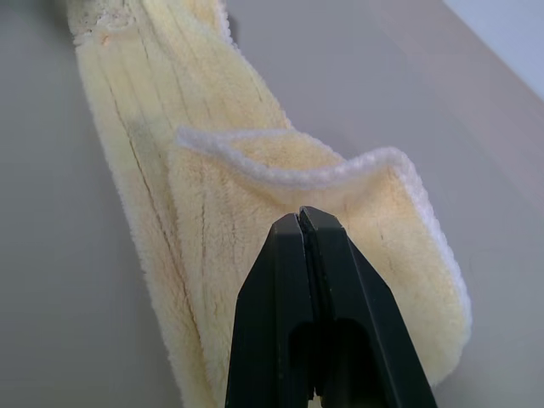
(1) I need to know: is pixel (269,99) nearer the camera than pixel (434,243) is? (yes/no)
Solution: No
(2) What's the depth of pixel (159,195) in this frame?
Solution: 120 millimeters
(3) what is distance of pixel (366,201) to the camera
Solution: 121 millimeters
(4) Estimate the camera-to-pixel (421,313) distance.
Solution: 108 millimeters
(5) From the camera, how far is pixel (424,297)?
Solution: 109 millimeters
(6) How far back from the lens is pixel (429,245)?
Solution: 115 millimeters
